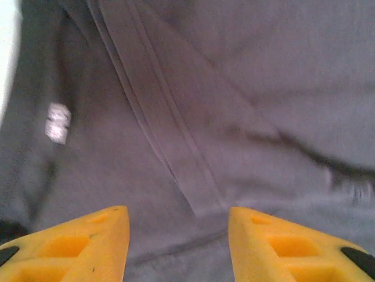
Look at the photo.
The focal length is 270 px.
I need to center on the small white label located at (59,123). Shift left or right?
=> Left.
what's the forward distance to the small white label located at (59,123) from the fingertips along the tool axis
No need to be exact.
=> 9cm.
